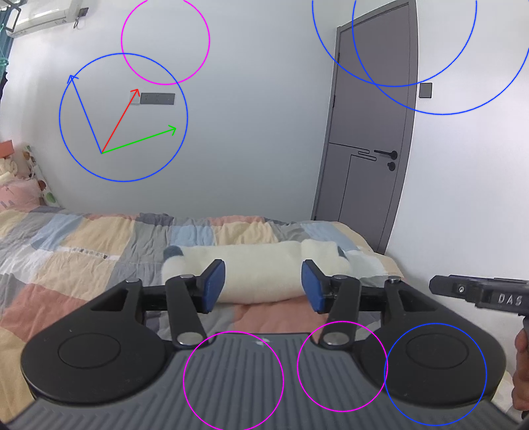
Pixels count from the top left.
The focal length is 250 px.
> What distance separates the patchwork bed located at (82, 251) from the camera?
24.2 in
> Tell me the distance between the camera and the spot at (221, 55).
65.1 in
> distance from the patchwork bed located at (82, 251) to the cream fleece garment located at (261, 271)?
22.0 in
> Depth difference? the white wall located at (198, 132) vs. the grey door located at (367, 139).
14.0 in
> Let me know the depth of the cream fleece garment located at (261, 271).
22.2 in
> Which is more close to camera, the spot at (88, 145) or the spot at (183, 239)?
the spot at (183, 239)
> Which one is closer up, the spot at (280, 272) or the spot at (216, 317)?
the spot at (216, 317)
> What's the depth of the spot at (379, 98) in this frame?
51.3 in
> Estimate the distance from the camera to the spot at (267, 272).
22.3 in
